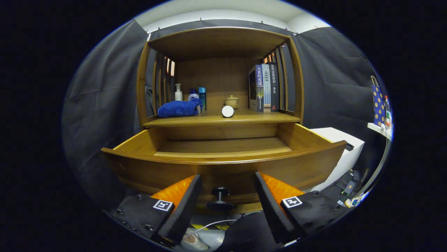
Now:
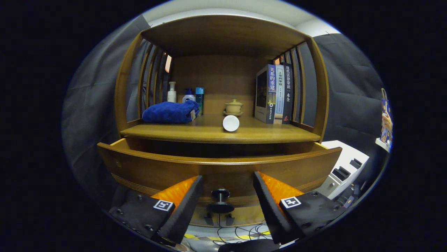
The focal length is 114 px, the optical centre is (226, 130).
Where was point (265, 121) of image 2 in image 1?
[256, 110]
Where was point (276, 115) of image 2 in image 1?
[265, 105]
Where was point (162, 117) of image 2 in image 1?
[175, 111]
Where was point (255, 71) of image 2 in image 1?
[247, 70]
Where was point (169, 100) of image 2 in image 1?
[176, 99]
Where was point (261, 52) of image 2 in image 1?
[251, 53]
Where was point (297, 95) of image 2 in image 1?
[281, 88]
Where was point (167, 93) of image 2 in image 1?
[175, 94]
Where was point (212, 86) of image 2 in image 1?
[212, 86]
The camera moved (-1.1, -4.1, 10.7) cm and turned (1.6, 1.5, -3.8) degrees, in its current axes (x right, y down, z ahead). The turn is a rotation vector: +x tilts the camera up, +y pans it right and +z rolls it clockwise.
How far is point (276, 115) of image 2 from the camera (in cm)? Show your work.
Same point in image 1: (265, 105)
Lens distortion: too large to triangulate
Estimated depth ~ 38.5 cm
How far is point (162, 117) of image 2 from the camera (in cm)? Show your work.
Same point in image 1: (175, 111)
Lens distortion: too large to triangulate
Estimated depth ~ 31.5 cm
